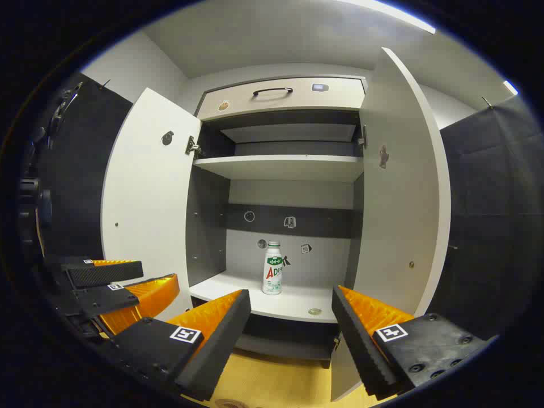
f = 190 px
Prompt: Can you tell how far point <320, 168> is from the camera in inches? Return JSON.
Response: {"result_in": 18.8}

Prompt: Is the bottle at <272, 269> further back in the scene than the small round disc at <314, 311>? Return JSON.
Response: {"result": true}

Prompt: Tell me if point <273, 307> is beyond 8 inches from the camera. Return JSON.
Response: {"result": true}

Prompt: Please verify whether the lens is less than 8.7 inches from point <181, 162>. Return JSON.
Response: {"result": false}

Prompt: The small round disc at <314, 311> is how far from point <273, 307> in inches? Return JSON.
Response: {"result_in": 4.3}

